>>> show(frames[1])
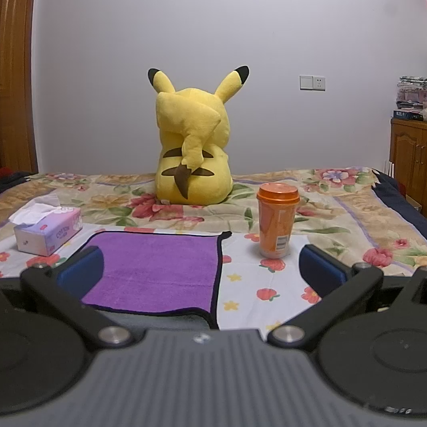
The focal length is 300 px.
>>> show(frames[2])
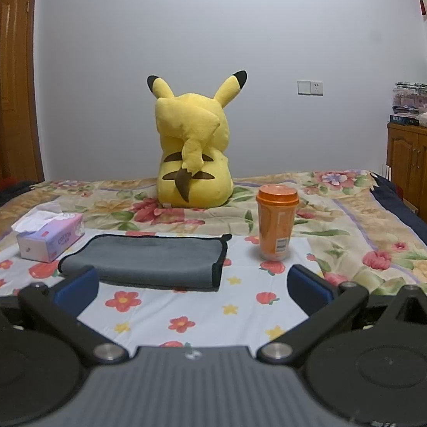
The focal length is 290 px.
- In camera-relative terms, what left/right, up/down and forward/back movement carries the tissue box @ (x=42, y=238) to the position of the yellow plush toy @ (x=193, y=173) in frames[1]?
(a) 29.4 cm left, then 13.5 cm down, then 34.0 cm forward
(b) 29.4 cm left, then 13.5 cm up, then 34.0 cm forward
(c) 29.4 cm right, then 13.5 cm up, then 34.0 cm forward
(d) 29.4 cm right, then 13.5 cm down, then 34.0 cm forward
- c
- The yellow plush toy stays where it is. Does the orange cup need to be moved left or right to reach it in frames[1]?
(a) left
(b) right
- a
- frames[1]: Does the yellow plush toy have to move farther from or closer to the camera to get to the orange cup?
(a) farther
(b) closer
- b
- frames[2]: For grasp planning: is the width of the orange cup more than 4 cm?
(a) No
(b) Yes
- b
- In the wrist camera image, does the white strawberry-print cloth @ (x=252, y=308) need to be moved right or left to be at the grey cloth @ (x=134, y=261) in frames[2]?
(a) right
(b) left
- b
